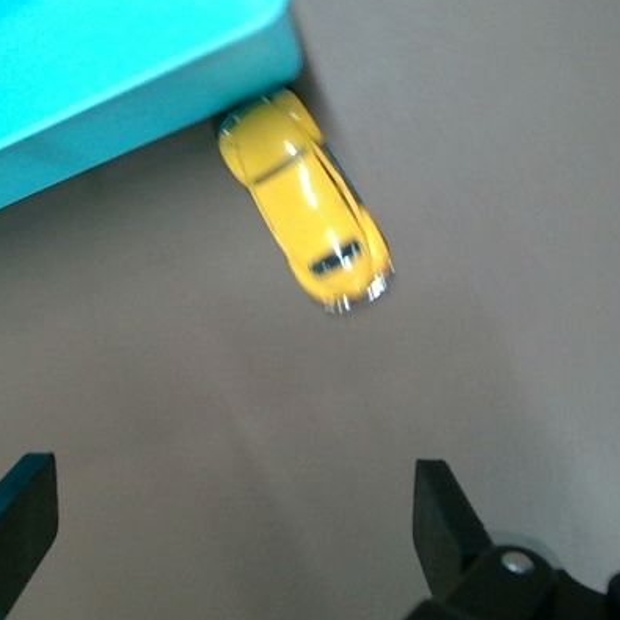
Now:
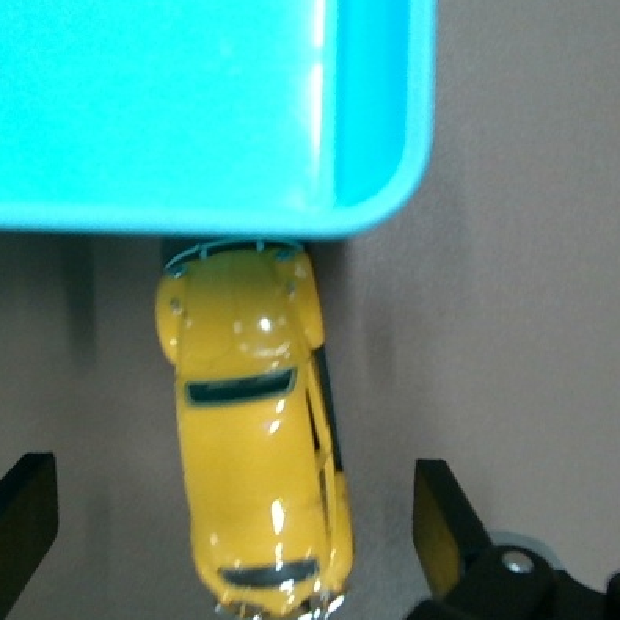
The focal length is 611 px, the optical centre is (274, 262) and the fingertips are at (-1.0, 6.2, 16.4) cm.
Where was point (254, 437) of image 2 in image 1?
[294, 191]
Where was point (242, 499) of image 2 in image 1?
[302, 212]
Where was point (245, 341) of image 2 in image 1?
[273, 144]
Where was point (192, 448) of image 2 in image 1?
[267, 206]
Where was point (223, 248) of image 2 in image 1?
[246, 110]
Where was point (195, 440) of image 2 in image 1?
[267, 202]
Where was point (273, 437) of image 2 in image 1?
[305, 187]
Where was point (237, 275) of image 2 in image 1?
[258, 116]
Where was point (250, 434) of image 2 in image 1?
[291, 190]
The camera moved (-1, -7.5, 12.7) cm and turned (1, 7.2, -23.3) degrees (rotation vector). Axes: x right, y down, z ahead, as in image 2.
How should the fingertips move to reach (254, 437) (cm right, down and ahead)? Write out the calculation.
In image 1: (294, 191)
Lens distortion: small
Without the rotation = (294, 191) rotated by (-1, -7.2, 23.3) degrees = (244, 200)
Parallax in y = 200 − 437 = -237 px
Pixels from centre = 200 − 262 = -62 px
Depth = (focal length × move down − pixels from centre × move ahead) ÷ parallax = (611 × (-7.5) − (-62) × 12.7) ÷ (-237) = (-4582.5 − (-787.4)) ÷ (-237) = -3795.1 ÷ (-237) = 16.0 cm
Right of the camera = (x − centre x) × depth ÷ focal length = (254 − 274) × 16.0 ÷ 611 = -0.5 cm
Down from the camera = (y − centre y) × depth ÷ focal length = (437 − 262) × 16.0 ÷ 611 = 4.6 cm
Offset = (right, down, depth) − fingertips = (-0.5, 4.6, 16.0) − (-1.0, 6.2, 16.4) = (0.5, -1.6, -0.4) cm
Would the fingertips close on that exact spot? maybe
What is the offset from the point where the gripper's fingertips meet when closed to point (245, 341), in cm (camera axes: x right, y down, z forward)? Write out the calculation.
In image 1: (273, 144)
Lens distortion: small
Without the rotation = (273, 144) rotated by (-1, -7.2, 23.3) degrees = (243, 148)
Parallax in y = 148 − 341 = -193 px
Pixels from centre = 148 − 262 = -114 px
Depth = (focal length × move down − pixels from centre × move ahead) ÷ parallax = (611 × (-7.5) − (-114) × 12.7) ÷ (-193) = (-4582.5 − (-1447.8)) ÷ (-193) = -3134.7 ÷ (-193) = 16.2 cm
Right of the camera = (x − centre x) × depth ÷ focal length = (245 − 274) × 16.2 ÷ 611 = -0.8 cm
Down from the camera = (y − centre y) × depth ÷ focal length = (341 − 262) × 16.2 ÷ 611 = 2.1 cm
Offset = (right, down, depth) − fingertips = (-0.8, 2.1, 16.2) − (-1.0, 6.2, 16.4) = (0.2, -4.1, -0.2) cm
Would the fingertips close on that exact spot? no
